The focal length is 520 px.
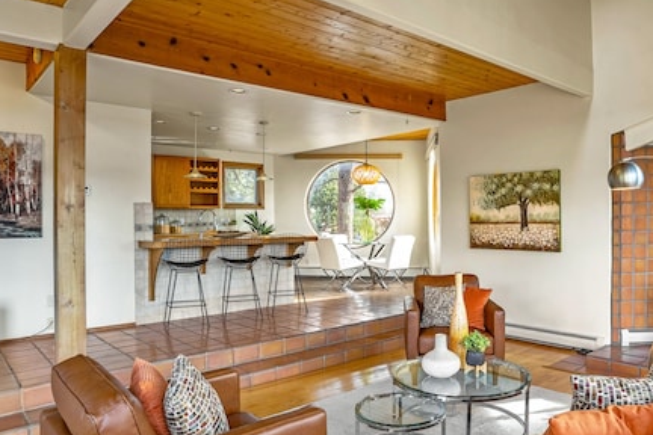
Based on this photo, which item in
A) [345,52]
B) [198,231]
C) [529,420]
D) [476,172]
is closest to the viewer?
[529,420]

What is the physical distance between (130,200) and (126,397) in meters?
4.34

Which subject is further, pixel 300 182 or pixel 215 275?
pixel 300 182

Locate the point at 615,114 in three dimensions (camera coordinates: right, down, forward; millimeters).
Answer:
(2834, -1014, 4854)

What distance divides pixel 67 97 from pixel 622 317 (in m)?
5.11

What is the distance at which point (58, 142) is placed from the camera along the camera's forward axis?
3619 millimetres

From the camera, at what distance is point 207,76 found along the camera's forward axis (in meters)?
4.47

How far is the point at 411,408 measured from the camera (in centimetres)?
291

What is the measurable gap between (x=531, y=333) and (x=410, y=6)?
3811mm

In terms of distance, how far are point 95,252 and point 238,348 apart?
1.96 metres

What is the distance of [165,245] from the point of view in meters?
5.55

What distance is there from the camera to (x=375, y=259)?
9193mm

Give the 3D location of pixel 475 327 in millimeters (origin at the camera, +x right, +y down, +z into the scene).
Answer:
(1250, 918, 4225)

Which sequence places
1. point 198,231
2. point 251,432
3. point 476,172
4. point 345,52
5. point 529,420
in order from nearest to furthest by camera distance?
point 251,432 → point 529,420 → point 345,52 → point 476,172 → point 198,231

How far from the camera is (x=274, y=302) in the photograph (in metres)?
6.81

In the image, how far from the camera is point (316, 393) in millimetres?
4183

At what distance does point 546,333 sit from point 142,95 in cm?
482

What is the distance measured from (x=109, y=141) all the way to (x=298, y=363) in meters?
3.07

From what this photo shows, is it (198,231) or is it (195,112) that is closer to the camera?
(195,112)

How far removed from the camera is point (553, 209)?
5.29m

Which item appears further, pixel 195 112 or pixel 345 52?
pixel 195 112

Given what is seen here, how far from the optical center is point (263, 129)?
7.23m

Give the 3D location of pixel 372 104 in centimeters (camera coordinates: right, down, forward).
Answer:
(51, -122, 565)
